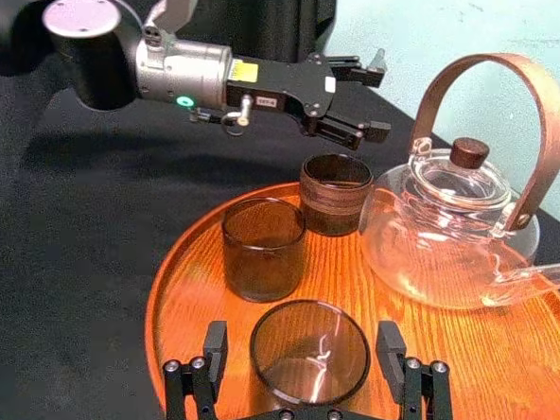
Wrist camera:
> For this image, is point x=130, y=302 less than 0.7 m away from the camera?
Yes.
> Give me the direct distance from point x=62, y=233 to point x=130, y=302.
0.123 m.
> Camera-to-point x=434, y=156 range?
0.309 m.
